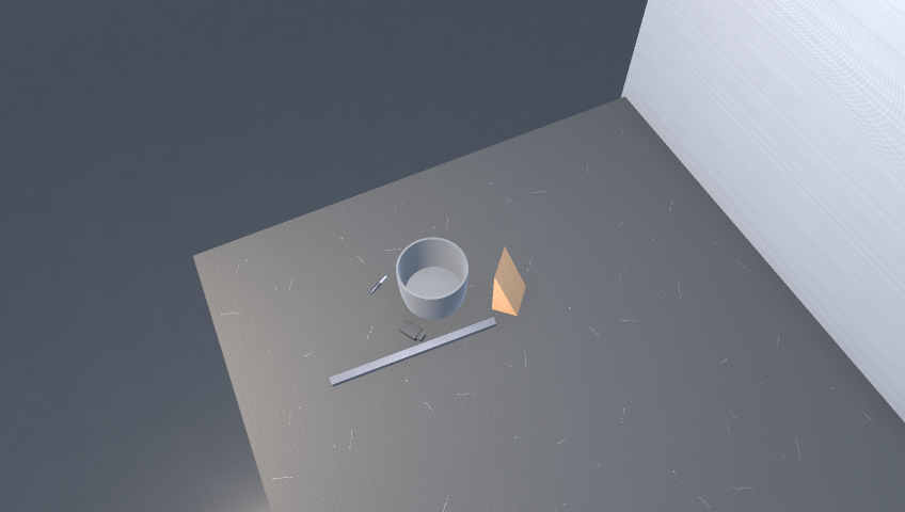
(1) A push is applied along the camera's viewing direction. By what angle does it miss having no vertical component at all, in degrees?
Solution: 58 deg
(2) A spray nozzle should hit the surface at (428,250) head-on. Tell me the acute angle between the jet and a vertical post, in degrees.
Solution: 88 deg
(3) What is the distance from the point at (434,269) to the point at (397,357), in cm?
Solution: 18.0 centimeters
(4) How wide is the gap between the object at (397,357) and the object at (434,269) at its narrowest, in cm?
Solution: 3.2 centimeters
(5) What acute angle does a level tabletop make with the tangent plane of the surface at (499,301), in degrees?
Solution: 90 deg
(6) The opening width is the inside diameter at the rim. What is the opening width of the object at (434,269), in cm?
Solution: 11.0 centimeters
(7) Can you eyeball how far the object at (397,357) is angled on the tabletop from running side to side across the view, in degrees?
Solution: 22 deg
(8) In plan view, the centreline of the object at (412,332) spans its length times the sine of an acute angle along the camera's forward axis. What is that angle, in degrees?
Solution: 34 deg
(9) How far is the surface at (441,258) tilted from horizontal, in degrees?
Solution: 85 deg
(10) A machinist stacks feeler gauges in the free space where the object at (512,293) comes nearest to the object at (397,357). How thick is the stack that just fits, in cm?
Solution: 1.8 centimeters
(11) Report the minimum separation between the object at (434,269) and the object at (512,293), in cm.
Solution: 4.6 centimeters
